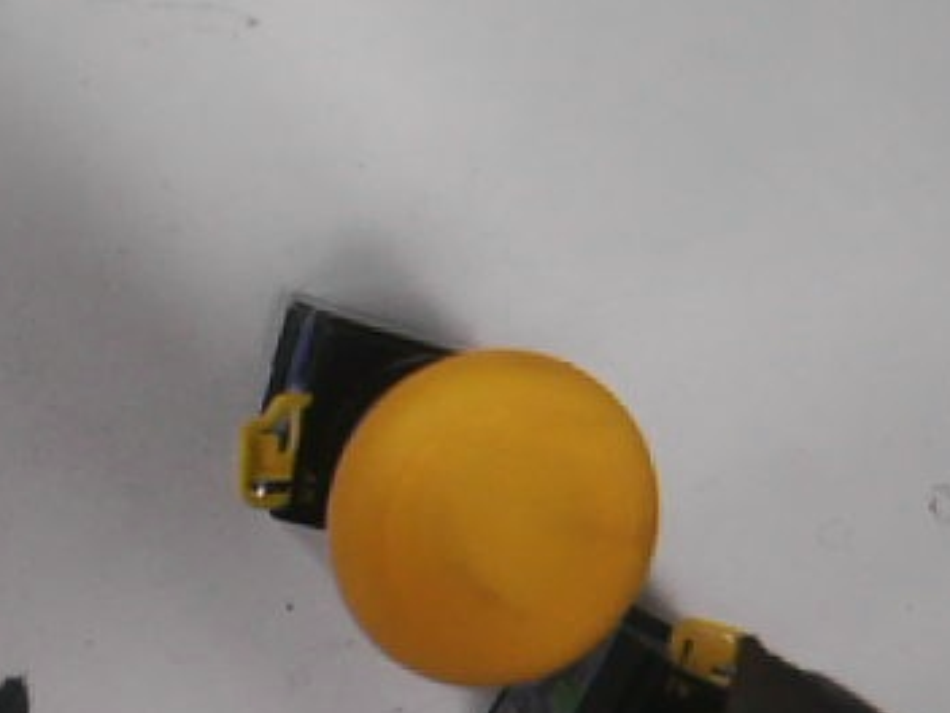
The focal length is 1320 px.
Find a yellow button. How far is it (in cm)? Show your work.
Location: (492, 514)
Opposite edges: (492, 352), (492, 684)
Size in the image = 684 - 352 = 332 px
Actual size ~ 3.8 cm
Distance = focal length * actual size / size in the image = 1320 * 3.8 / 332 = 15.1 cm
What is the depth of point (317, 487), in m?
0.181
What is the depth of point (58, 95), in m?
0.197
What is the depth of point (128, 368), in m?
0.208
